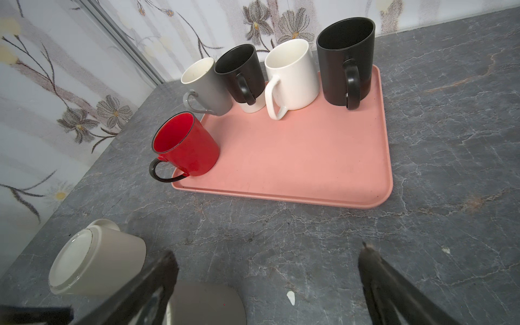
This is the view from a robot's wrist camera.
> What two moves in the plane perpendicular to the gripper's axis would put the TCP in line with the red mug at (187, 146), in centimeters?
Left 12.8cm and down 3.4cm.
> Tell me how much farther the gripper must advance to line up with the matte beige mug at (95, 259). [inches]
4.1in.
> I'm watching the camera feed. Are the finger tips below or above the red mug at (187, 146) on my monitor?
Below.
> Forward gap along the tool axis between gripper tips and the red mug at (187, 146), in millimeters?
216mm.
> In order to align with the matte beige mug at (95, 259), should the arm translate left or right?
Left.
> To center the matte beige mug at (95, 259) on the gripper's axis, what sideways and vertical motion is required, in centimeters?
Left 22.9cm and down 13.9cm.
